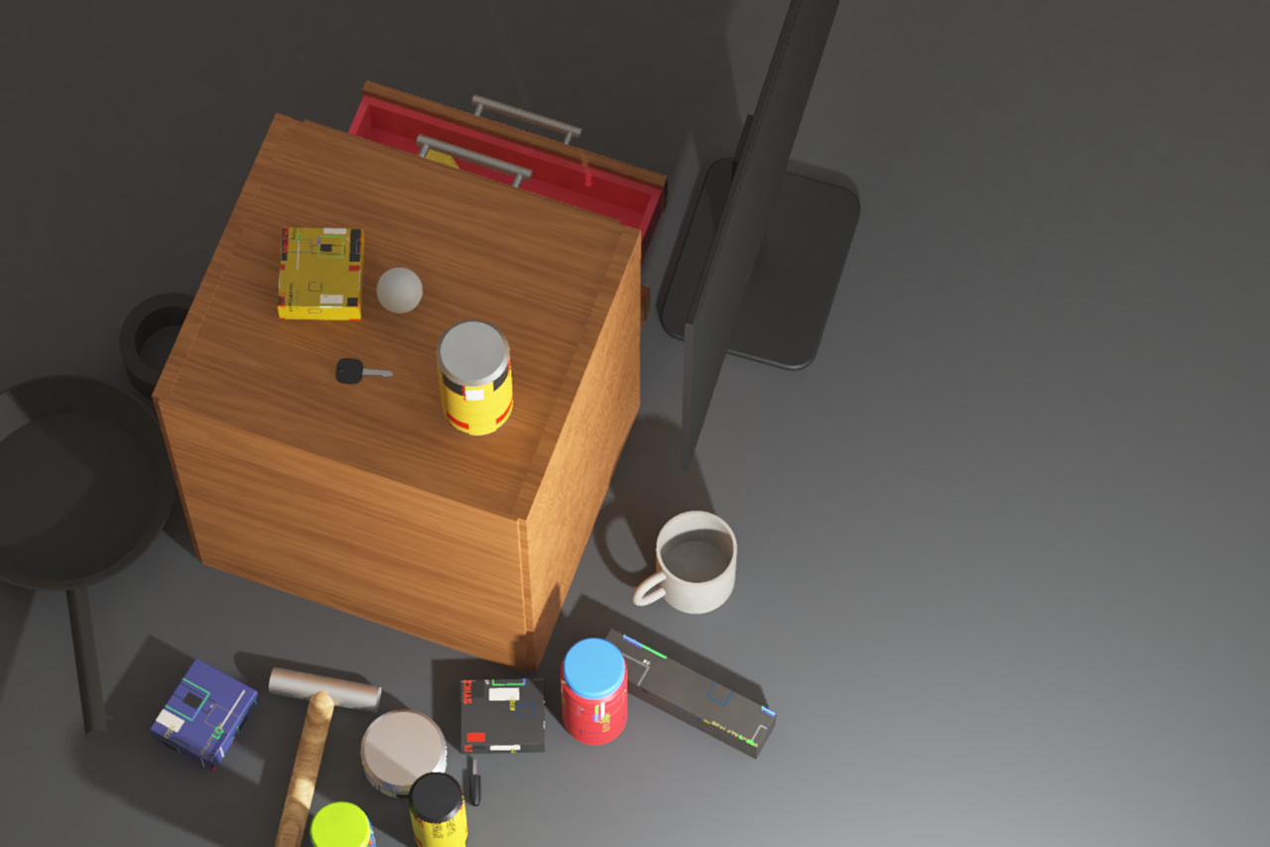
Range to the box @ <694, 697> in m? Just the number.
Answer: 4.00
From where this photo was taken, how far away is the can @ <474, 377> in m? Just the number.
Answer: 3.59
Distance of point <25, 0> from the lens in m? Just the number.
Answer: 4.36
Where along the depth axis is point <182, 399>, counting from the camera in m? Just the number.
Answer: 3.71
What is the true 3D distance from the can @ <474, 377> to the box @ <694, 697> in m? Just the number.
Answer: 0.56
